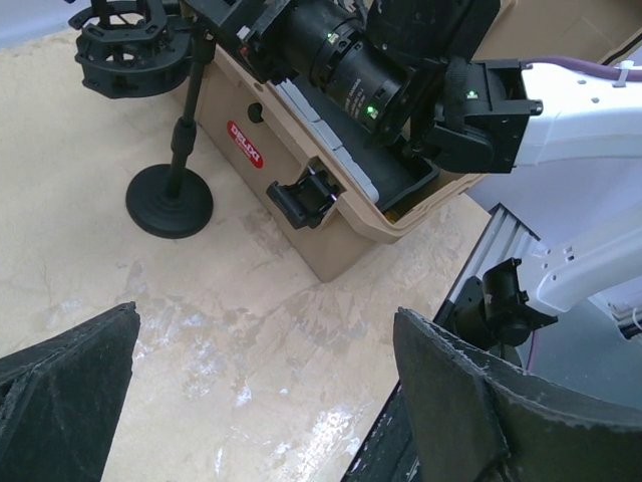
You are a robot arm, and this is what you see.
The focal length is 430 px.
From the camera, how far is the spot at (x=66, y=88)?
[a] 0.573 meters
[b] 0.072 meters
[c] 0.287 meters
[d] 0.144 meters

a

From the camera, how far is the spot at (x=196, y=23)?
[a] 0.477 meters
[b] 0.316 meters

b

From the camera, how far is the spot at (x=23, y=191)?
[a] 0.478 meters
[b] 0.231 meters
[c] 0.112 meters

a

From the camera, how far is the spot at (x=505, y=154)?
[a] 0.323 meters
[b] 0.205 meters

a

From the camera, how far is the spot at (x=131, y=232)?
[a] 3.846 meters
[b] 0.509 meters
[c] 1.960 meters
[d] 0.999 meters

b

